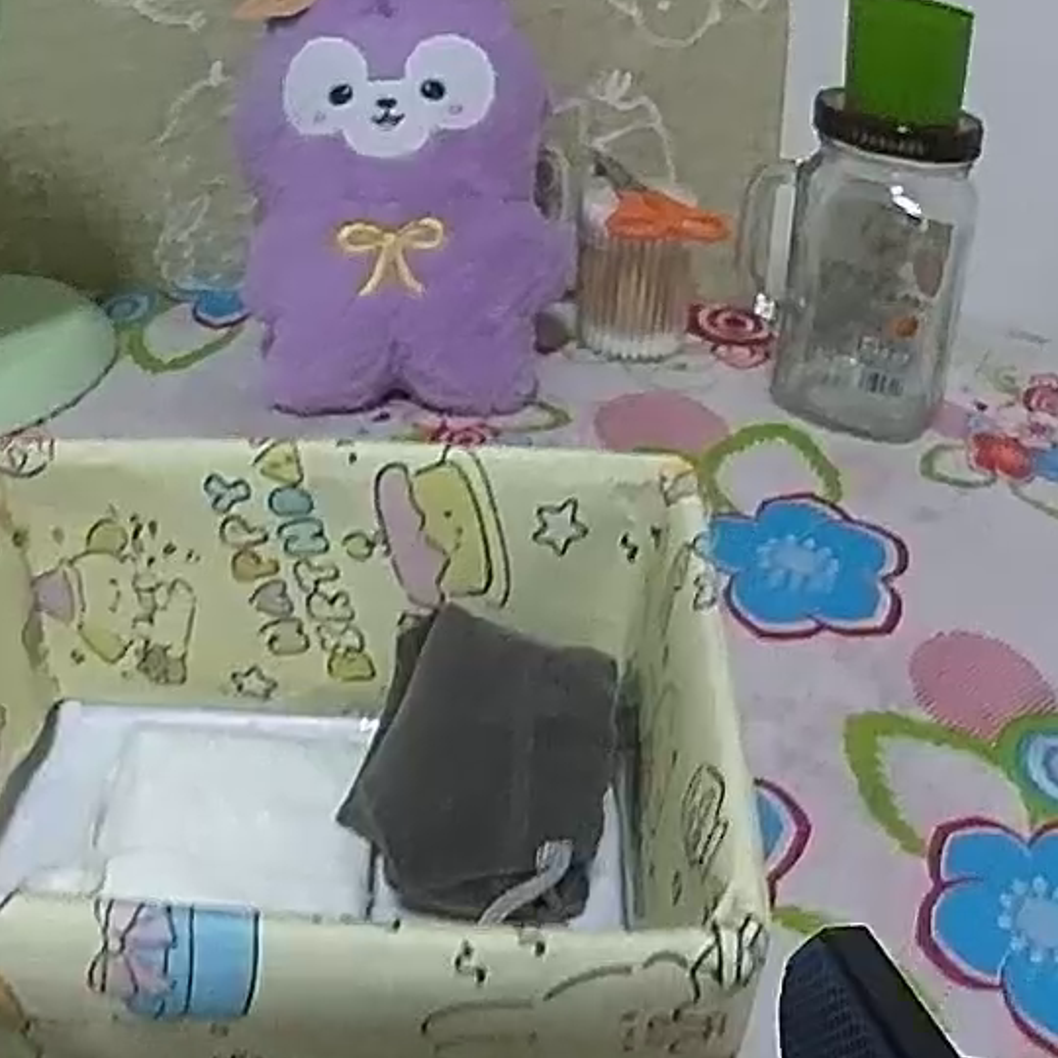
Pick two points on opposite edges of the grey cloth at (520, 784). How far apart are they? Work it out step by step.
Actual size ≈ 5.8 cm
Edge pixels: (375, 738), (605, 812)
Size in pixels = √((605 - 375)² + (812 - 738)²) = 242 px
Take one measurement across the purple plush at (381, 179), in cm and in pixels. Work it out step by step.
Actual size ≈ 12.3 cm
Edge pixels: (252, 186), (536, 172)
Size in pixels = √((536 - 252)² + (186 - 172)²) = 284 px
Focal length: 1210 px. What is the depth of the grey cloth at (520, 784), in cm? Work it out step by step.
Distance from the camera = focal length · actual size / size in pixels = 1210 · 5.8 / 242 = 29.0 cm
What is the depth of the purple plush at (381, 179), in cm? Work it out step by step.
Distance from the camera = focal length · actual size / size in pixels = 1210 · 12.3 / 284 = 52.4 cm
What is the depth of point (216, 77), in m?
0.569
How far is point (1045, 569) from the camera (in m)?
0.412
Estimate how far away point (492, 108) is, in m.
0.482
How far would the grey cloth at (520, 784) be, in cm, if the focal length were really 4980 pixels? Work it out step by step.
Distance from the camera = focal length · actual size / size in pixels = 4980 · 5.8 / 242 = 119.4 cm
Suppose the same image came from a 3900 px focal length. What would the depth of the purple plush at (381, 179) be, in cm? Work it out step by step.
Distance from the camera = focal length · actual size / size in pixels = 3900 · 12.3 / 284 = 168.9 cm
